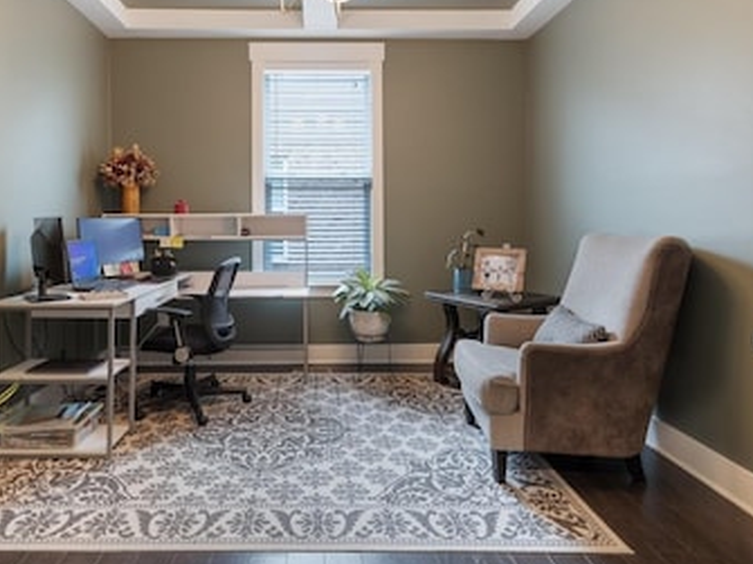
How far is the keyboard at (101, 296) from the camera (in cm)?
296.1
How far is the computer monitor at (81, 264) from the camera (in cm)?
330.9
